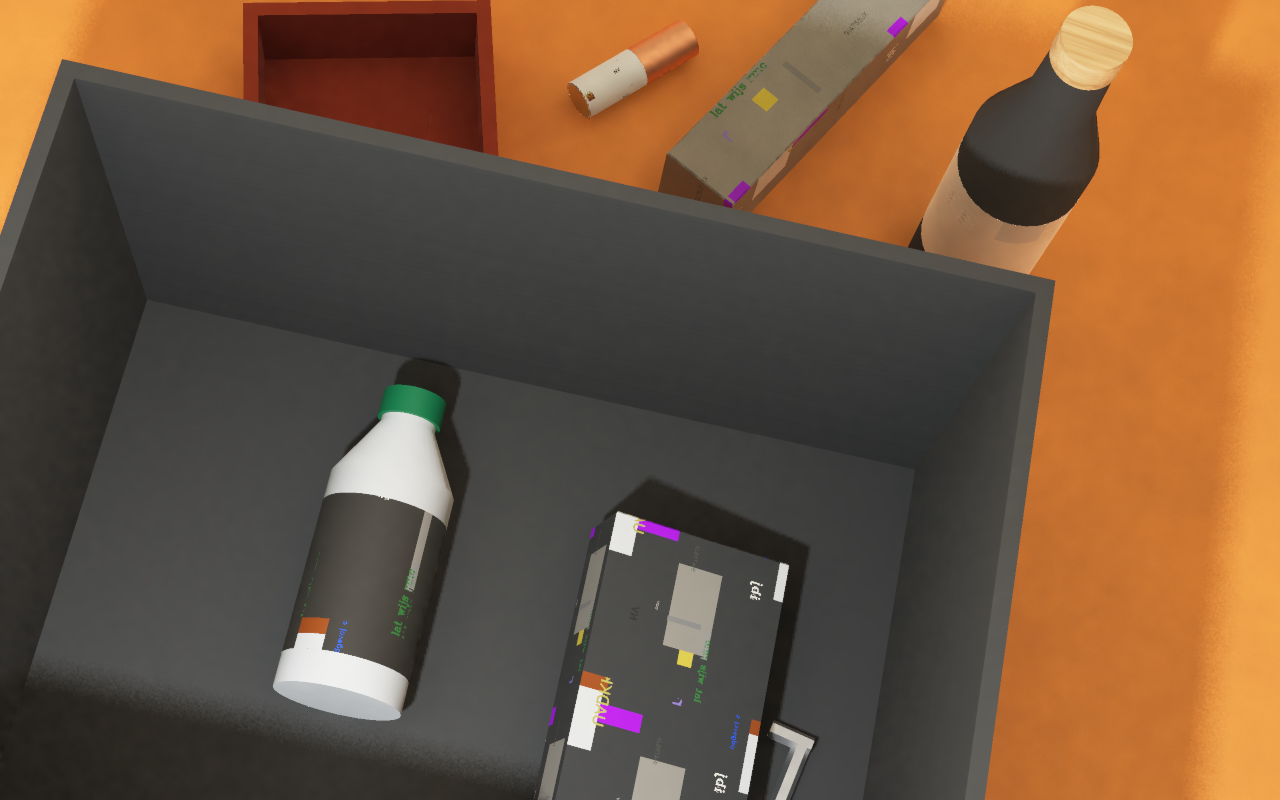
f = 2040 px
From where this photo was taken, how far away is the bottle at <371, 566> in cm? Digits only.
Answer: 90.3
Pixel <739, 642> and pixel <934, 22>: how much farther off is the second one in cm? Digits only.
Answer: 17.4
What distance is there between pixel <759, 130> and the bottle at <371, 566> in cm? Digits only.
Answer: 29.7
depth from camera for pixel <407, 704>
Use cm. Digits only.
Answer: 94.1
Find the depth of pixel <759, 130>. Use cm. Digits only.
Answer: 101.7
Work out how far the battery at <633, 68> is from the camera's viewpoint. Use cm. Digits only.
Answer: 105.1
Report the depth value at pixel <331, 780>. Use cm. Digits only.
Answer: 92.6
